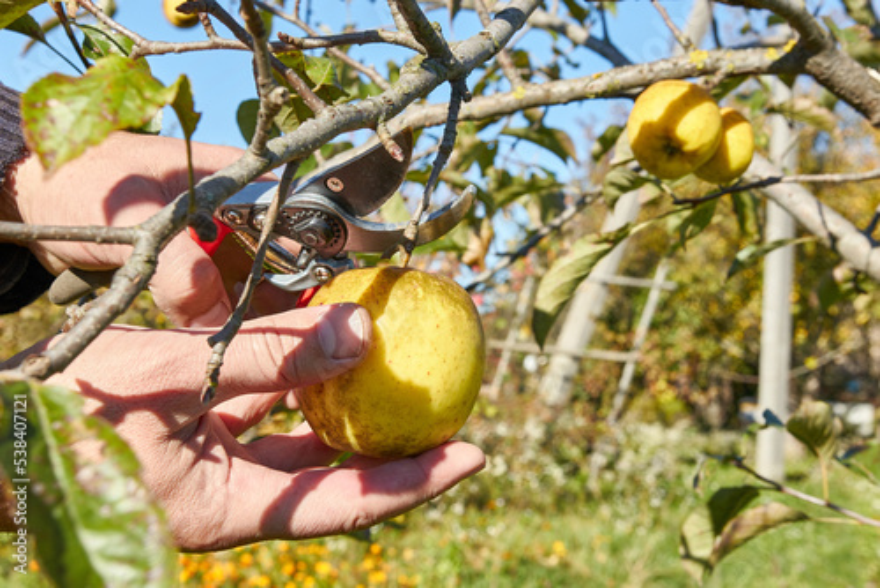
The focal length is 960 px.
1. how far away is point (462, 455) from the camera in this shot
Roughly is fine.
About 46 cm.
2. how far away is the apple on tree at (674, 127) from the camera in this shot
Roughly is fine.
About 54 cm.
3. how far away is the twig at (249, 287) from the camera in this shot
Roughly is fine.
About 32 cm.
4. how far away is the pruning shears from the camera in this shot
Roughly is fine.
About 46 cm.
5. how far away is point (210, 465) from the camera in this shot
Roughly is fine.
About 46 cm.
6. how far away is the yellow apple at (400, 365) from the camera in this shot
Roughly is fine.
About 42 cm.
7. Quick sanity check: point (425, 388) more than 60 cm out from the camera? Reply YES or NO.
NO.
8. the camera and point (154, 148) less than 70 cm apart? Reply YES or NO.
YES.
